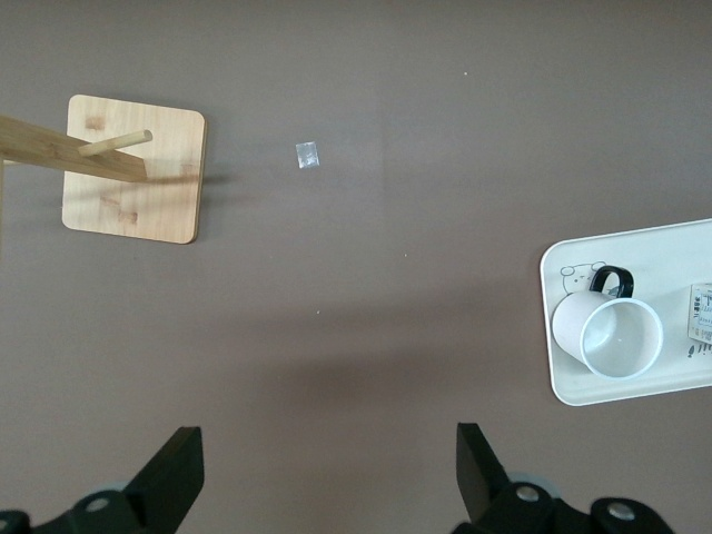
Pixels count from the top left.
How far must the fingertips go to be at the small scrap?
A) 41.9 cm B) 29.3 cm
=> A)
